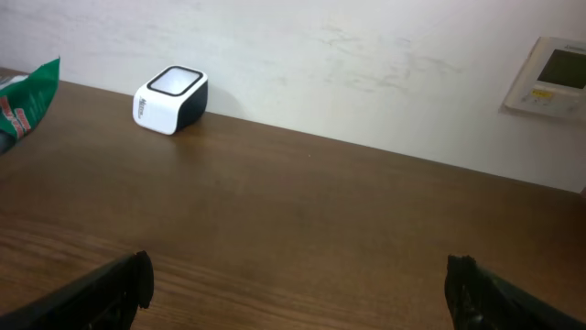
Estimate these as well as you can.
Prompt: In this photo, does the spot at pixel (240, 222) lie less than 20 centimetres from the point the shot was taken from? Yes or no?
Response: No.

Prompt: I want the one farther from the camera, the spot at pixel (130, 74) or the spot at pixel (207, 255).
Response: The spot at pixel (130, 74).

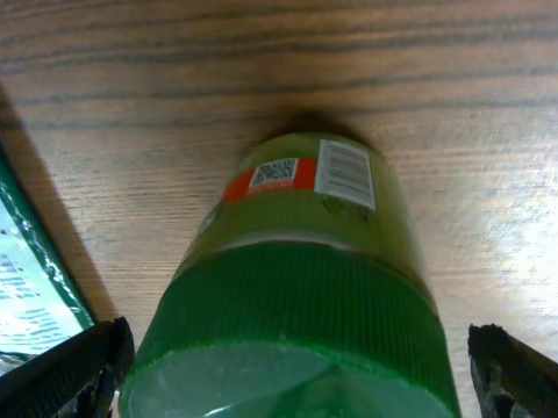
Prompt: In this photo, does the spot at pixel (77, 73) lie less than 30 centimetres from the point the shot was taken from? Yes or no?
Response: Yes.

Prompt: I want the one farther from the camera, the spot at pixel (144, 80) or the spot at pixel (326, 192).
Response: The spot at pixel (144, 80).

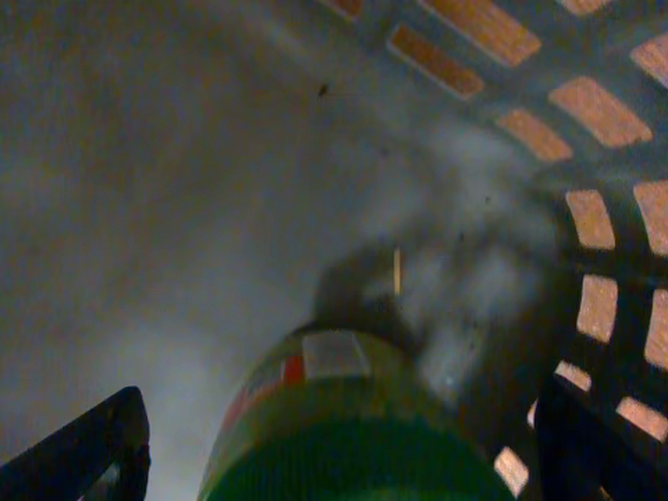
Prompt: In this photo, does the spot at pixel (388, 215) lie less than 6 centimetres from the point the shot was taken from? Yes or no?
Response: No.

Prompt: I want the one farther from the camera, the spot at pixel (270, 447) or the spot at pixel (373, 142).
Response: The spot at pixel (373, 142).

